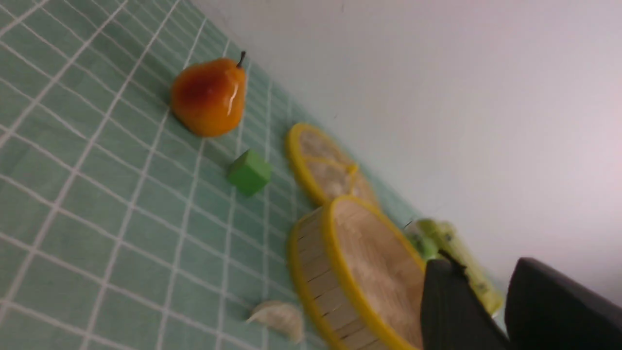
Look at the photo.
<question>Of the point at (267,127) and the point at (35,214), which has the smaller depth?</question>
<answer>the point at (35,214)</answer>
<question>Please tell me the depth of the point at (93,172) as seen from the camera.</question>
<answer>approximately 359 mm</answer>
<question>depth from camera for the point at (607,238)</question>
<answer>approximately 1023 mm</answer>
<question>Is it the point at (59,241) or the point at (147,68) that's farther from the camera?</question>
<answer>the point at (147,68)</answer>
<question>How far back from the lens is the point at (350,105)?</question>
<answer>approximately 822 mm</answer>
